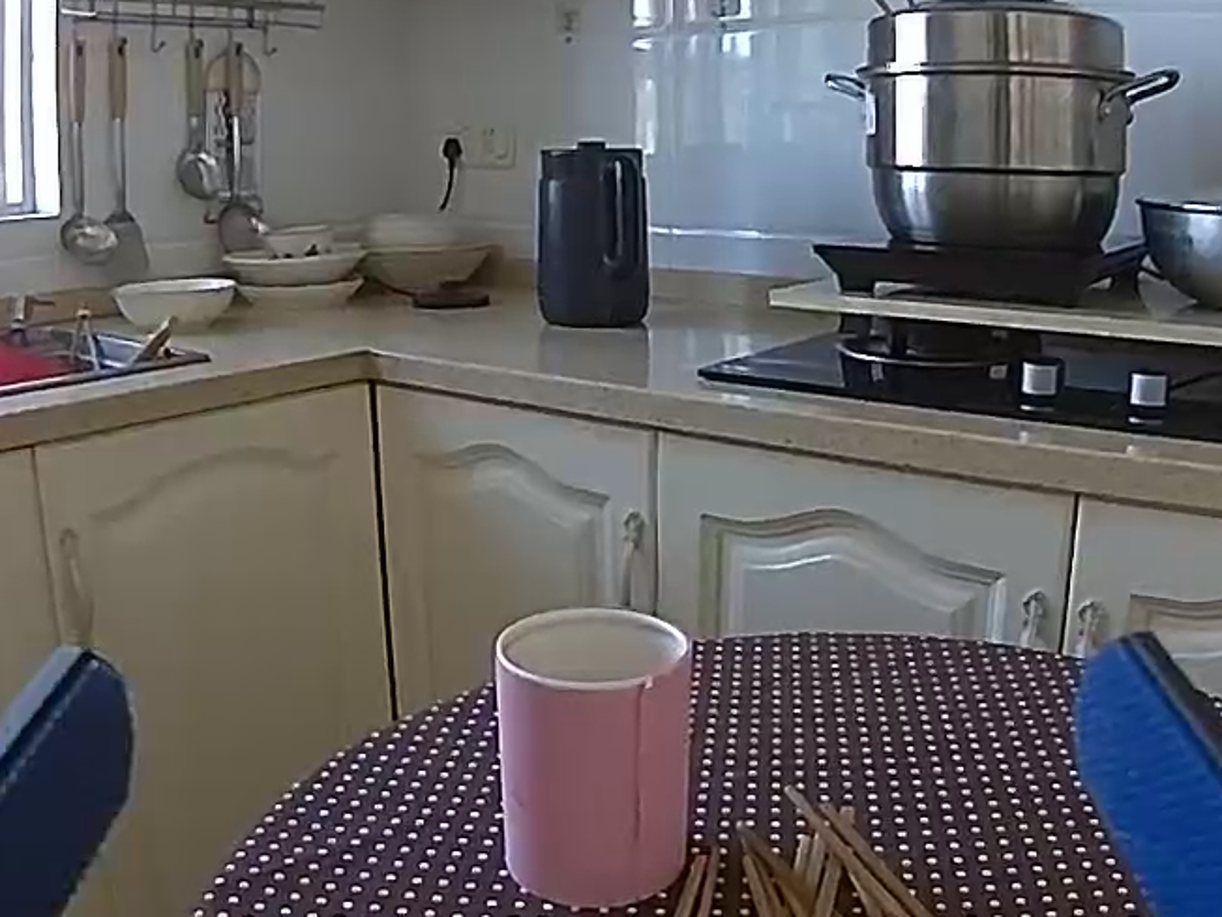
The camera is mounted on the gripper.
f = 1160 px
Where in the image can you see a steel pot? (996, 124)
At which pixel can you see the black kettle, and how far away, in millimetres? (593, 237), 1416 mm
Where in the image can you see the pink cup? (593, 756)
